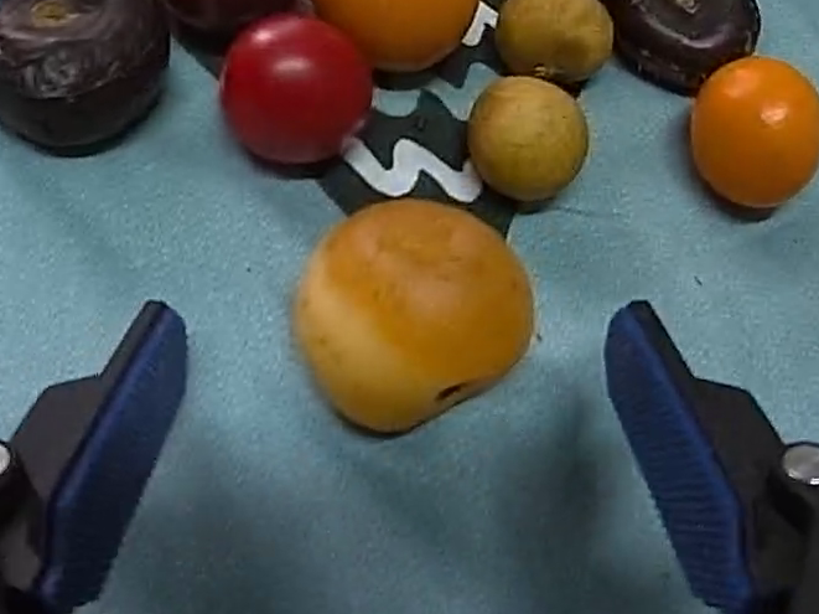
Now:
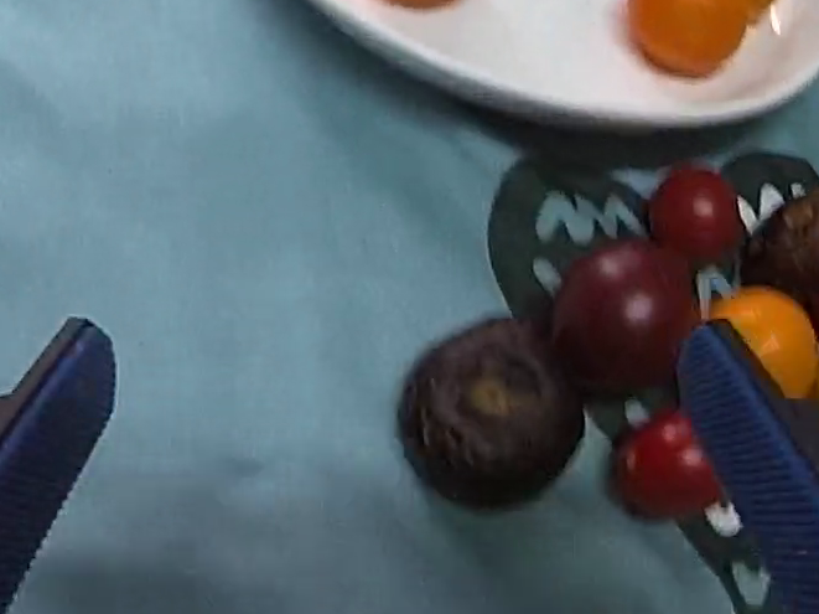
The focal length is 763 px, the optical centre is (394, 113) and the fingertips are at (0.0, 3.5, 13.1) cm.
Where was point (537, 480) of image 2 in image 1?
[121, 114]
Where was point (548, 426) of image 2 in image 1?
[114, 38]
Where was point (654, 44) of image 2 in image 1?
out of view
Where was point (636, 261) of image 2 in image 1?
out of view
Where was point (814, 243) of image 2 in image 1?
out of view
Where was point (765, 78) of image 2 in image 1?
out of view
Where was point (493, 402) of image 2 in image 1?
[53, 17]
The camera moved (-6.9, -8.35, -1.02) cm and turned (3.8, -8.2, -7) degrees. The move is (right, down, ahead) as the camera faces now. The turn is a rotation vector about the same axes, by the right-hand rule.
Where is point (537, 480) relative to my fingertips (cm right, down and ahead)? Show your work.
Match in image 1: (121, 114)
Lens distortion: too large to triangulate
Depth ≈ 15.8 cm
Right of the camera ≈ 3.3 cm
Down from the camera ≈ 8.4 cm
Offset = (right, down, depth) − fingertips = (3.3, 8.4, 15.8) − (0.0, 3.5, 13.1) = (3.3, 4.9, 2.7) cm
Between the fingers? no
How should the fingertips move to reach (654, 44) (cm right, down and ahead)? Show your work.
Match in image 1: out of view, so can't triangulate
Depth ≈ 25.5 cm
Right of the camera ≈ 9.1 cm
Down from the camera ≈ -2.4 cm
Offset = (right, down, depth) − fingertips = (9.1, -2.4, 25.5) − (0.0, 3.5, 13.1) = (9.1, -5.9, 12.4) cm
Between the fingers? no
